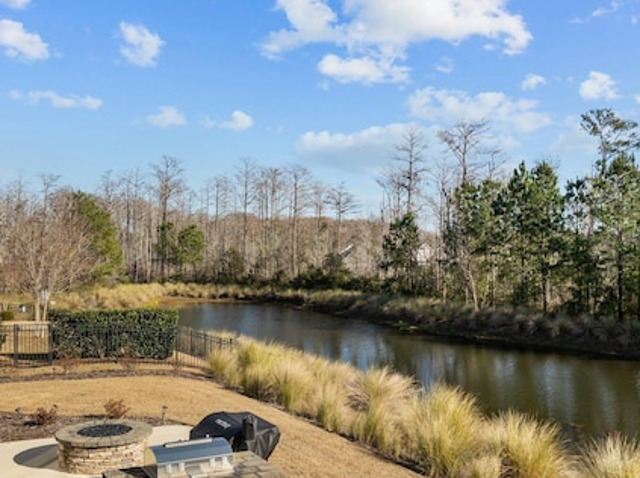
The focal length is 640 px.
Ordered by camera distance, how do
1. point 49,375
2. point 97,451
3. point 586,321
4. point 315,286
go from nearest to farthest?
point 97,451
point 49,375
point 586,321
point 315,286

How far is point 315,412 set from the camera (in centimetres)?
1175

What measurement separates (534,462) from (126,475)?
205 inches

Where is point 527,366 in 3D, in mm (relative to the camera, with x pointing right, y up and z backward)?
(6836, -4226, -20823)

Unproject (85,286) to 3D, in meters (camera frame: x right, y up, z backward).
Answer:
(-12.98, -2.65, -34.92)

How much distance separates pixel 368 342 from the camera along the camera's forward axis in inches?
1050

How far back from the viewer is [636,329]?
946 inches

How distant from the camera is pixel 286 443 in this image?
9099 mm

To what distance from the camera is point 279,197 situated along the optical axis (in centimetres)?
5849

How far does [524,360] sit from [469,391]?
6197mm

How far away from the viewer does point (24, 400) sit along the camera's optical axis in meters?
11.5

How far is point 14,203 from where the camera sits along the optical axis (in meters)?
51.4

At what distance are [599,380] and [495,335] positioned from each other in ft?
31.4

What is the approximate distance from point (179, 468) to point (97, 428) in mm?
3456

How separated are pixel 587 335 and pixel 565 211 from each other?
20.8 feet

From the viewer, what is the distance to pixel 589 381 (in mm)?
18271

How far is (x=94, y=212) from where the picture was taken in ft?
120

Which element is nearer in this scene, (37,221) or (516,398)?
(516,398)

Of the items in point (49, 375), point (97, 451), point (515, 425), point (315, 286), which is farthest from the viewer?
point (315, 286)

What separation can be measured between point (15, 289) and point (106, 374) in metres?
20.0

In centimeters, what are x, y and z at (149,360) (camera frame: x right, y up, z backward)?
(-435, -310, -1594)

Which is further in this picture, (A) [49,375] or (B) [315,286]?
(B) [315,286]

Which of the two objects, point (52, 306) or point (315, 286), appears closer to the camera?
point (52, 306)
